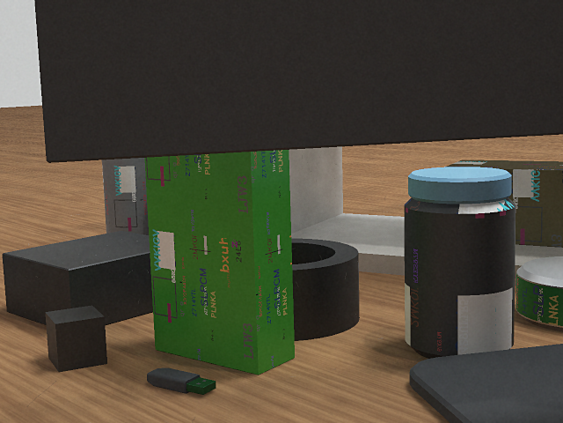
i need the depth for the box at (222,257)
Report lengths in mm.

519

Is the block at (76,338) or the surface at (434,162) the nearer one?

block at (76,338)

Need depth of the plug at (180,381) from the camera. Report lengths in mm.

489

